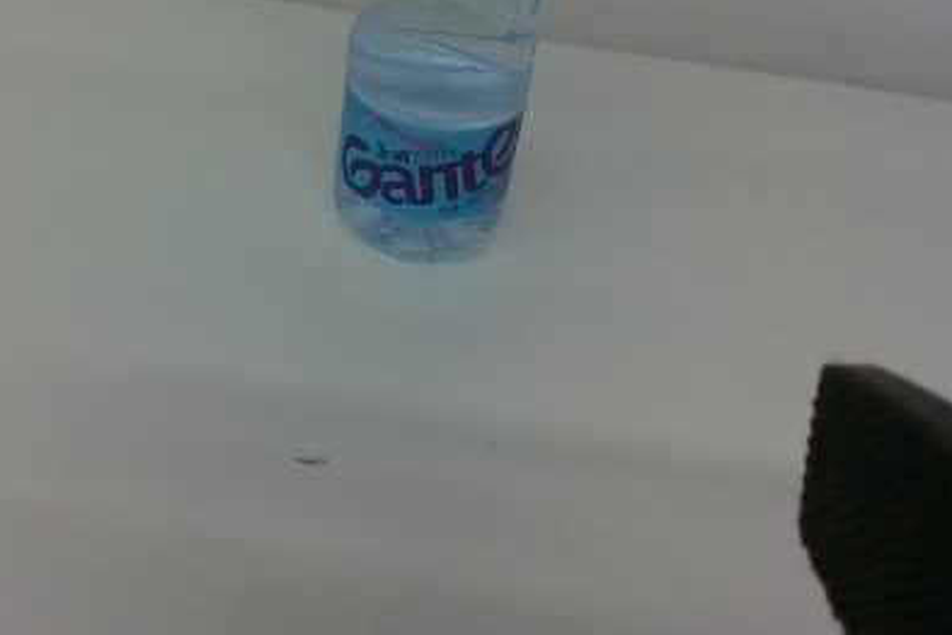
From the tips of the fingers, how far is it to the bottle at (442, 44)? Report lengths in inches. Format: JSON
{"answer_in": 9.4}
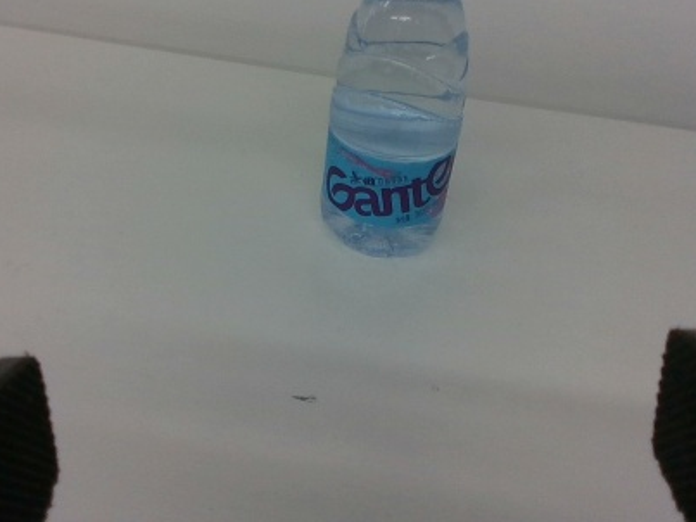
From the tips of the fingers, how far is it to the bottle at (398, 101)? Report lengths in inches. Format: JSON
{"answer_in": 9.5}
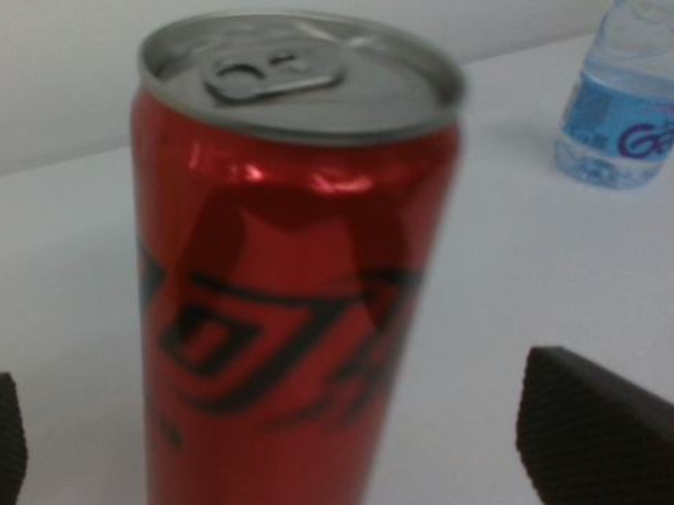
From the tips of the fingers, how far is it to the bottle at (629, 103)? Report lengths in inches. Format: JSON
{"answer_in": 13.3}
